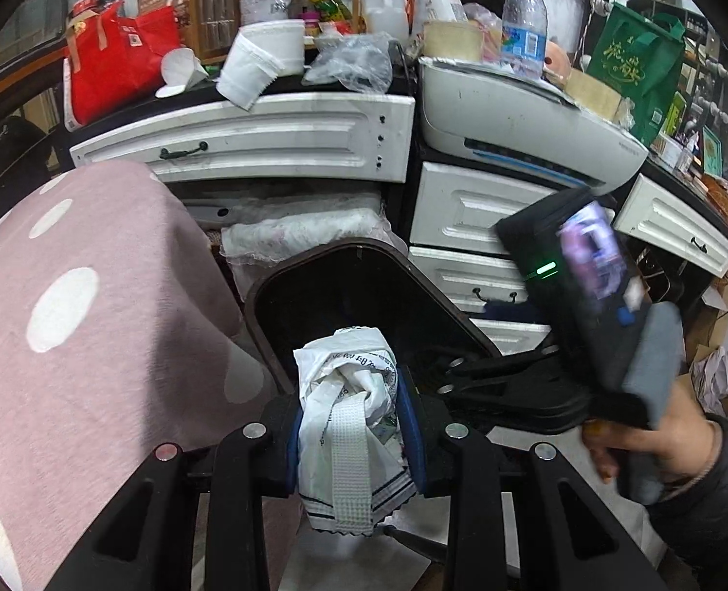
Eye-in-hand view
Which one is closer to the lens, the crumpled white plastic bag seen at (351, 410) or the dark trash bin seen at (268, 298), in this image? The crumpled white plastic bag.
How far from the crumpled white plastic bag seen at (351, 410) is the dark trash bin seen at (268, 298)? 11.7 inches.
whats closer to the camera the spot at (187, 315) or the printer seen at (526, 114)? The spot at (187, 315).
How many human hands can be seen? One
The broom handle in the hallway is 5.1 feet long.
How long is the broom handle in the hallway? The broom handle in the hallway is 5.1 feet long.
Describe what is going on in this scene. A gripper holds a crumpled white wrapper over a dark bin in a cluttered room. A pink cloth with white spots is on the left, and white drawers and a counter full of items are behind. On the right, a person's hand holds another black gripper device.
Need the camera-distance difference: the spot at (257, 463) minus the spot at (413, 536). -12.3 inches.
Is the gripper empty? No, it's holding something.
